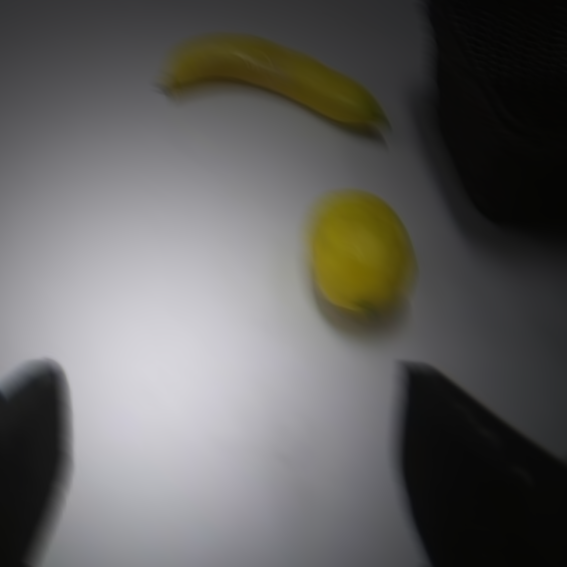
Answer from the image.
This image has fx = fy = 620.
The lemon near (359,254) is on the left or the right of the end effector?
Right.

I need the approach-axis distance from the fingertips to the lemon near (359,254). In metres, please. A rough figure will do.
Approx. 0.21 m.

